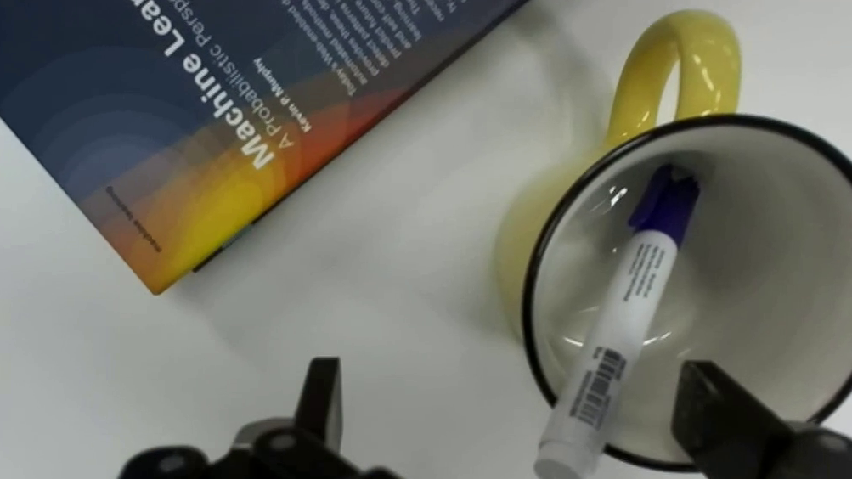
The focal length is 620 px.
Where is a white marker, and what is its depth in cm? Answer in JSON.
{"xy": [622, 314], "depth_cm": 17.5}
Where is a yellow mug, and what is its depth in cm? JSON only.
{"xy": [799, 220], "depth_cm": 17.7}
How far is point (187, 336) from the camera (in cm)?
25.6
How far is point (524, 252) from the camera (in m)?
0.24
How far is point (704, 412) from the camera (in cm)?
14.5
